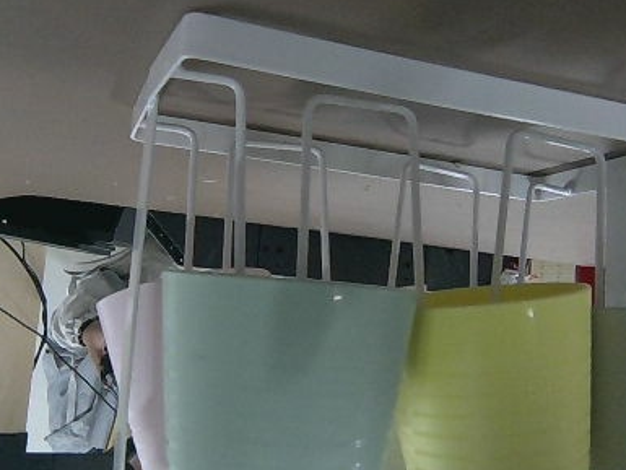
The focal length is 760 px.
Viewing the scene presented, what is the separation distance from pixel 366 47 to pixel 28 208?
50.1cm

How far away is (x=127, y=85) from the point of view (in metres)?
0.311

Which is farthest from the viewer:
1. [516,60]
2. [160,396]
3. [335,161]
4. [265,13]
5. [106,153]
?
[106,153]

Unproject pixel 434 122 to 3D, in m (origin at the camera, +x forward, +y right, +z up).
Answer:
(0.333, 0.054, 0.049)

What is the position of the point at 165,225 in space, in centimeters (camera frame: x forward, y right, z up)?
(68.8, -13.5, 0.9)

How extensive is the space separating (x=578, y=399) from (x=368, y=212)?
365mm

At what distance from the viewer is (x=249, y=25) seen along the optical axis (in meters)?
0.232

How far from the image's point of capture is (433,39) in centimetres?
23.6

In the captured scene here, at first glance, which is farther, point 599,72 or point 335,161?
point 335,161

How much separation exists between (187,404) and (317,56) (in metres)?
0.114

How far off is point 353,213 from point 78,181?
0.214 m

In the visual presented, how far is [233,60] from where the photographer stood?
0.230 m

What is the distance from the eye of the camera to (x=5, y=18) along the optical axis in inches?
9.76

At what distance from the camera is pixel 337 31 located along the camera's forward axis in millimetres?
236

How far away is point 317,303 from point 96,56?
0.143m

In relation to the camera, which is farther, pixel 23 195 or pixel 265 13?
pixel 23 195

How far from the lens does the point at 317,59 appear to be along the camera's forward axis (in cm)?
24.0

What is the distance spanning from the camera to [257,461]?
0.195m

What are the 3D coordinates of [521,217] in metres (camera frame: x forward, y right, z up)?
(0.564, 0.155, 0.013)

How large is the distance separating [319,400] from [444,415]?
0.062 meters

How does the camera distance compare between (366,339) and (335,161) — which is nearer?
(366,339)

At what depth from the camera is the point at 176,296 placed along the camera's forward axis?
207 millimetres

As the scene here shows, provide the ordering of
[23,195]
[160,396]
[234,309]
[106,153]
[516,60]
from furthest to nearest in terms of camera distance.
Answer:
[23,195], [106,153], [160,396], [516,60], [234,309]
